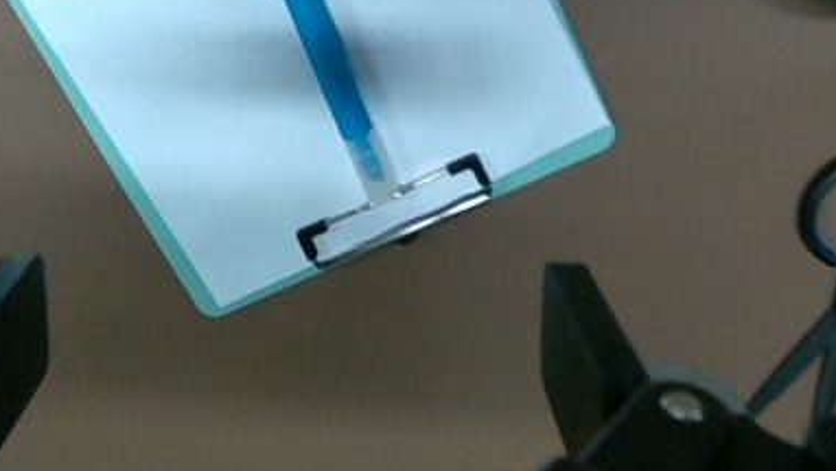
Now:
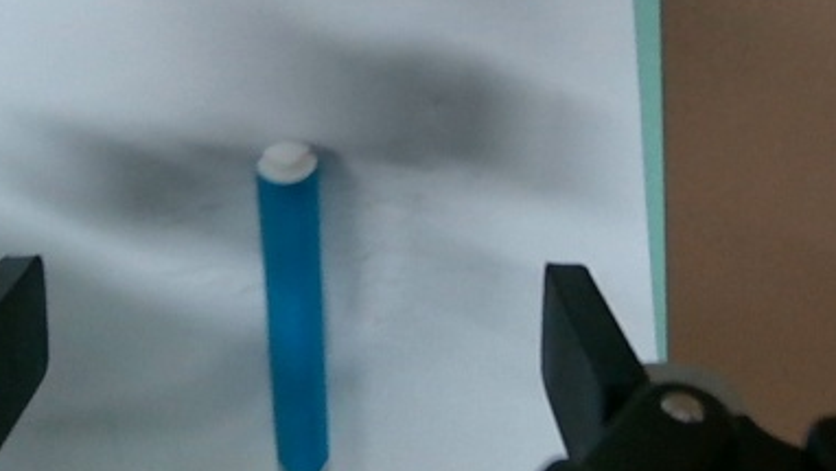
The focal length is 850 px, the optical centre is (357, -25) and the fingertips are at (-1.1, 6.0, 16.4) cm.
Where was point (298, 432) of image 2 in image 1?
[344, 104]
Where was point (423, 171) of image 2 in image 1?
out of view
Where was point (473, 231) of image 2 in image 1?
out of view
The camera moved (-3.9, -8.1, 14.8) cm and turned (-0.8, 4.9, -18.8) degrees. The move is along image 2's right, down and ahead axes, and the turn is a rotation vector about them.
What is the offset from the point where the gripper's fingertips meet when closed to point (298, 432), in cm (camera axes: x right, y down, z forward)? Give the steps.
Match in image 1: (344, 104)
Lens distortion: small
With the camera's turn undone = (344, 104) rotated by (0.8, -4.9, 18.8) degrees = (233, 70)
Shift in y = 70 − 432 = -362 px
Pixels from centre = 70 − (-25) = 95 px
Depth = (focal length × move down − pixels from centre × move ahead) / shift = (850 × (-8.1) − 95 × 14.8) / (-362) = (-6885 − 1406) / (-362) = -8291 / (-362) = 22.9 cm
Right of the camera = (x − centre x) × depth / focal length = (298 − 357) × 22.9 / 850 = -1.6 cm
Down from the camera = (y − centre y) × depth / focal length = (432 − (-25)) × 22.9 / 850 = 12.3 cm
From the fingertips = (right, down, depth) − fingertips = (-1.6, 12.3, 22.9) − (-1.1, 6.0, 16.4) = (-0.5, 6.3, 6.5) cm
Would the fingertips close on that exact spot? no
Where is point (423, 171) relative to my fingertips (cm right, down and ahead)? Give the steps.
Match in image 1: out of view, so can't triangulate
Depth ≈ 22.7 cm
Right of the camera = (x − centre x) × depth / focal length = (423 − 357) × 22.7 / 850 = 1.8 cm
Down from the camera = (y − centre y) × depth / focal length = (171 − (-25)) × 22.7 / 850 = 5.2 cm
From the fingertips = (right, down, depth) − fingertips = (1.8, 5.2, 22.7) − (-1.1, 6.0, 16.4) = (2.9, -0.8, 6.3) cm
Would the fingertips close on that exact spot? no
